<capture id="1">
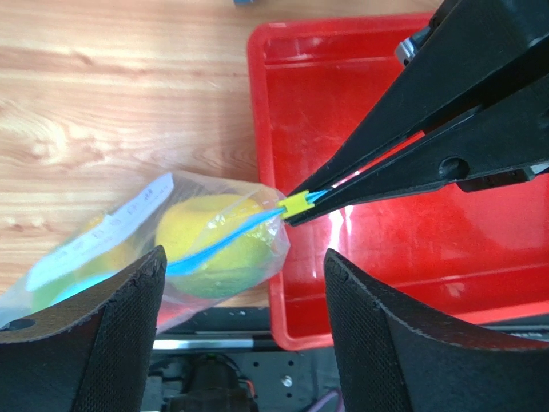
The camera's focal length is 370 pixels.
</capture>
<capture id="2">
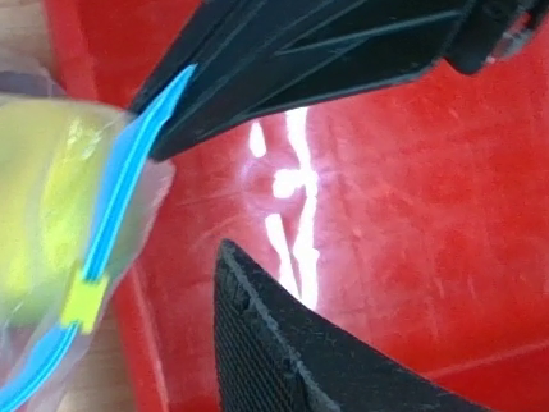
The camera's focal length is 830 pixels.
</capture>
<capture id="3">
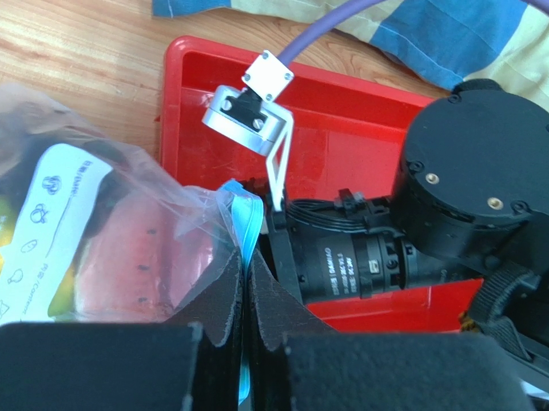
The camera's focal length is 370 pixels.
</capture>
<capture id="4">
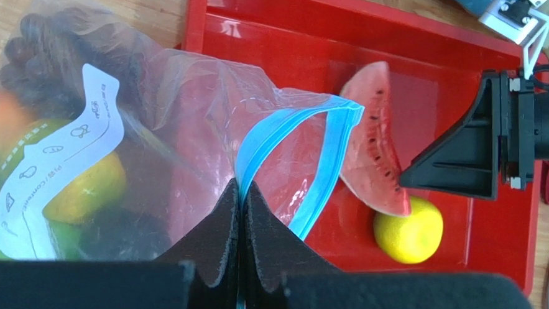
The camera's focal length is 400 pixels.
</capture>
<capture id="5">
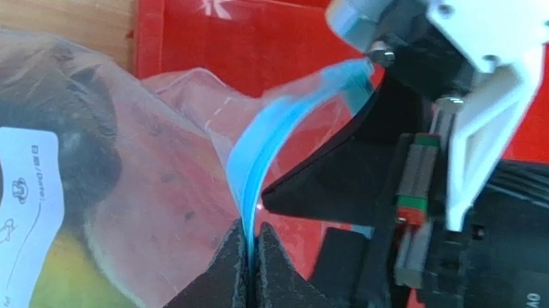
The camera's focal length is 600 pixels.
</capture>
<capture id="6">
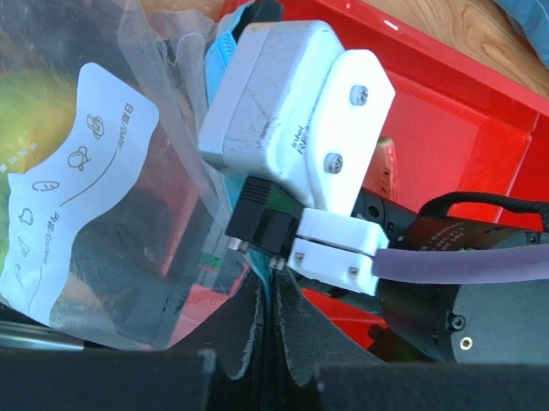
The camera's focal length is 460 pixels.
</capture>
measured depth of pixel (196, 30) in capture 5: 0.411 meters
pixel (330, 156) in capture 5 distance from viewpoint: 0.237 meters
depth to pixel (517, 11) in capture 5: 0.137 meters
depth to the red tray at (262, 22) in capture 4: 0.394 meters
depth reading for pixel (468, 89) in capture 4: 0.543 meters
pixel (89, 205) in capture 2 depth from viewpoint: 0.199 meters
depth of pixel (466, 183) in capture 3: 0.166 meters
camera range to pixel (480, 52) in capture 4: 0.456 meters
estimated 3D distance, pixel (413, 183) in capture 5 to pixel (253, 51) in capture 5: 0.273 meters
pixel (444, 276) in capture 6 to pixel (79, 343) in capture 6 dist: 0.336 meters
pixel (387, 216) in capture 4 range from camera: 0.437 meters
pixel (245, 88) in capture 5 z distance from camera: 0.427 meters
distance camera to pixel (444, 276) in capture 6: 0.125 meters
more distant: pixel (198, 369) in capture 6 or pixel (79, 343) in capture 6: pixel (79, 343) in capture 6
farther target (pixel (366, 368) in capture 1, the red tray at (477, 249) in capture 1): the red tray at (477, 249) in capture 1
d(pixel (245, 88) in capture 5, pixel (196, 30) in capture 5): 0.053 meters
